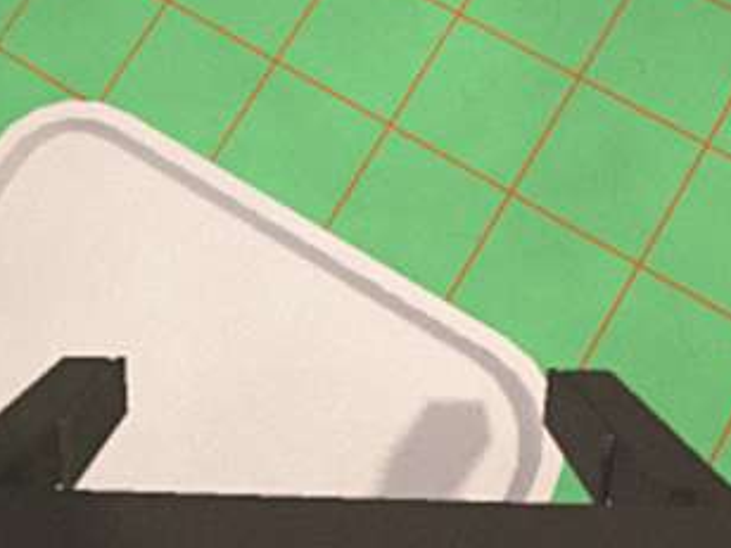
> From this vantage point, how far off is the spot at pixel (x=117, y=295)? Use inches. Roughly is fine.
About 7 in.
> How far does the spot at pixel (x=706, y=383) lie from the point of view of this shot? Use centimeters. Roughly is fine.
About 18 cm.
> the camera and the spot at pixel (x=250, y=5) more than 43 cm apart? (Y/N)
N.
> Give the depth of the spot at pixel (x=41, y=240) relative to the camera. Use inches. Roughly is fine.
About 7 in.
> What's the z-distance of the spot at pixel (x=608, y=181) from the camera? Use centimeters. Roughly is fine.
About 18 cm.
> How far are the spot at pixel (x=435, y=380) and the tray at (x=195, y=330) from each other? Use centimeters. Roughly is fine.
About 7 cm.
